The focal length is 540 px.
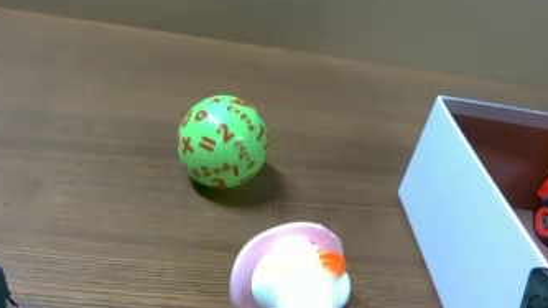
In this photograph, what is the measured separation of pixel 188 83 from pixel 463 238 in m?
0.292

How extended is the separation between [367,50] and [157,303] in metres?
0.429

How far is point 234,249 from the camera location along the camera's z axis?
1.130ft

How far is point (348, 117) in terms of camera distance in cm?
51.6

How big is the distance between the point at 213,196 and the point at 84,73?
0.194 meters

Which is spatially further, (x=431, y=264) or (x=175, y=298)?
(x=431, y=264)

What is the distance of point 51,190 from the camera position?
0.352 metres

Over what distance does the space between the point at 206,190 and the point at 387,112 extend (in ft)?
0.768

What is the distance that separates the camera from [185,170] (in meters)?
0.397

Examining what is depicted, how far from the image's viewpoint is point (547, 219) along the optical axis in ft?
1.355

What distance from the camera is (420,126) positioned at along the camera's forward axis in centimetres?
53.1

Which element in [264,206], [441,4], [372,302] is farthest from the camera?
[441,4]

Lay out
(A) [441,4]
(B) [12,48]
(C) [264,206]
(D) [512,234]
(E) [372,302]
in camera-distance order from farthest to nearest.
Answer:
1. (A) [441,4]
2. (B) [12,48]
3. (C) [264,206]
4. (E) [372,302]
5. (D) [512,234]

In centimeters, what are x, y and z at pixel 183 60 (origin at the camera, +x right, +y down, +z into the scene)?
(-9.3, -9.7, 54.3)

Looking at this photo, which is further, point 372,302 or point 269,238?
point 372,302

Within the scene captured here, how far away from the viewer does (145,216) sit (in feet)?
1.151

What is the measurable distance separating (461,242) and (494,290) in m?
0.041

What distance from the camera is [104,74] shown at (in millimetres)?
485

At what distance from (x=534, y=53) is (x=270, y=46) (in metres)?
0.332

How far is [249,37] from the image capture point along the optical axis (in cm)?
60.6

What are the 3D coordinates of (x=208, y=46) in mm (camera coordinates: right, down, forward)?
(-72, -118, 581)

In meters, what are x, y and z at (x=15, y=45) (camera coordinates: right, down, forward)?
(-0.245, -0.103, 0.496)
